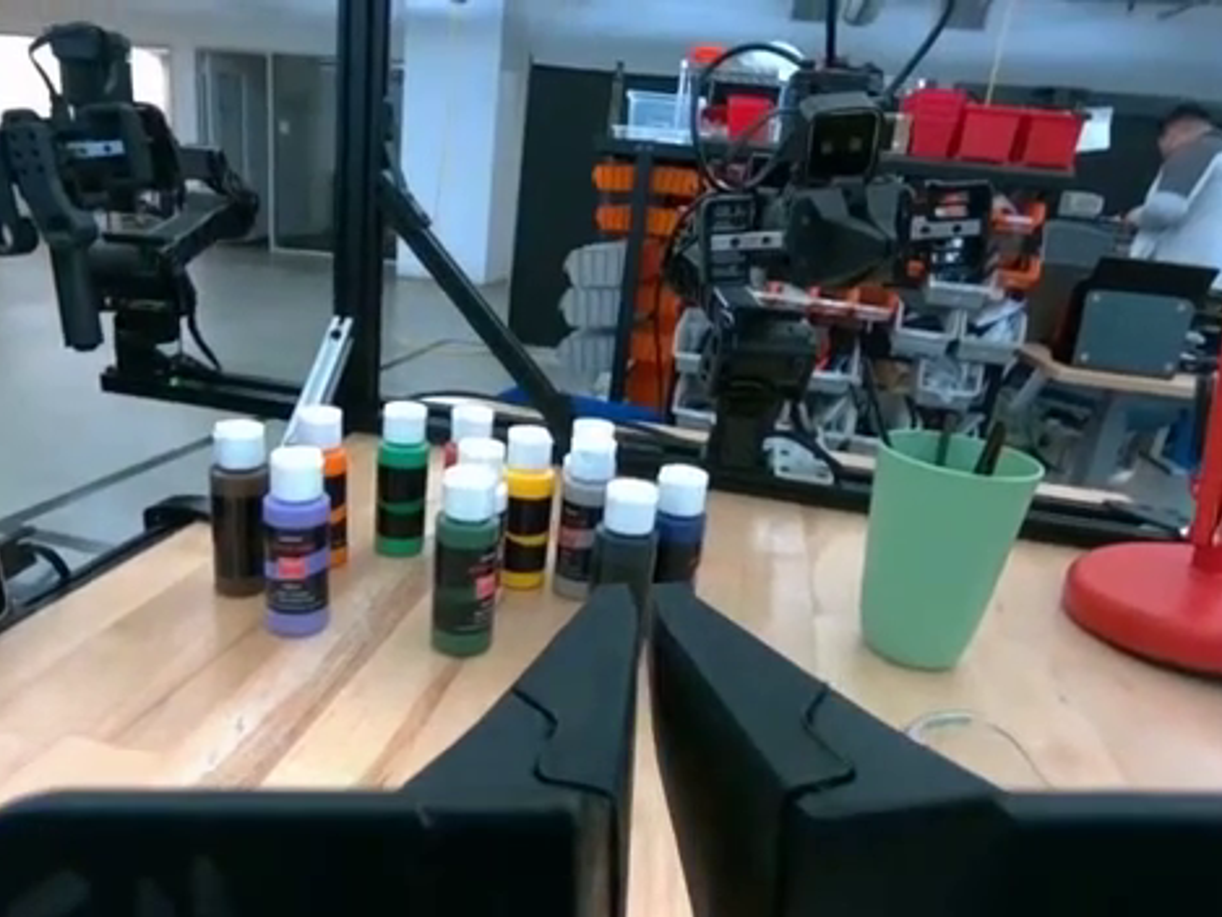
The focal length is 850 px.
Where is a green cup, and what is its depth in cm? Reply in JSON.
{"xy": [947, 511], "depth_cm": 44.1}
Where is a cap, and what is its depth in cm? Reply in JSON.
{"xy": [241, 433], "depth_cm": 46.5}
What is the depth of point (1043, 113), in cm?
193.6
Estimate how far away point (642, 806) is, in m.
0.355
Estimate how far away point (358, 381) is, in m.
0.786
